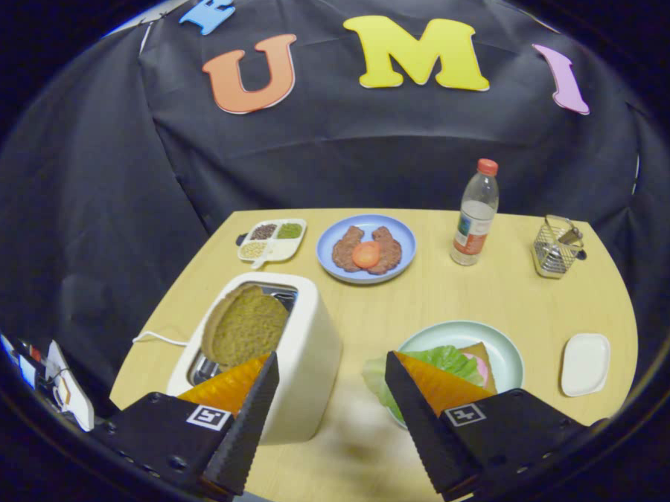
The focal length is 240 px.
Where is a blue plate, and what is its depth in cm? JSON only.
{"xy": [368, 223], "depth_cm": 56.7}
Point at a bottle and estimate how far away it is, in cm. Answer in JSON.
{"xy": [480, 197], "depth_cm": 32.6}
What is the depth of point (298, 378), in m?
0.173
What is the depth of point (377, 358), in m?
0.323
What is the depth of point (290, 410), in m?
0.158
